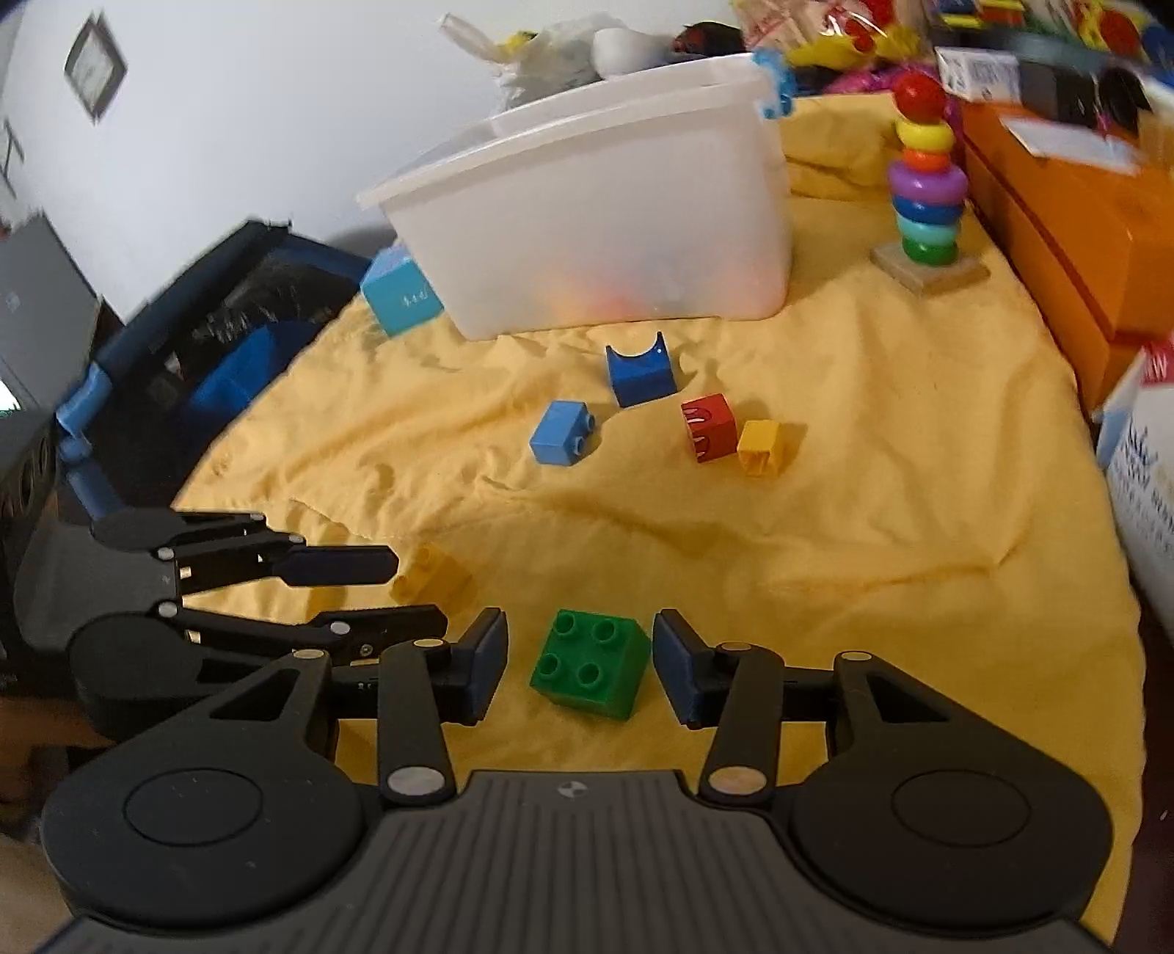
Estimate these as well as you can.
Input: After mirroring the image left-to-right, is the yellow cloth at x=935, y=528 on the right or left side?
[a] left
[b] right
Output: [a] left
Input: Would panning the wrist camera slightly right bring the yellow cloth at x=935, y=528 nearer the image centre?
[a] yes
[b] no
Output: [a] yes
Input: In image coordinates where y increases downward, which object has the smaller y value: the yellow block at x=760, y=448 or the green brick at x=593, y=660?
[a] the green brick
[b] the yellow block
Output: [b] the yellow block
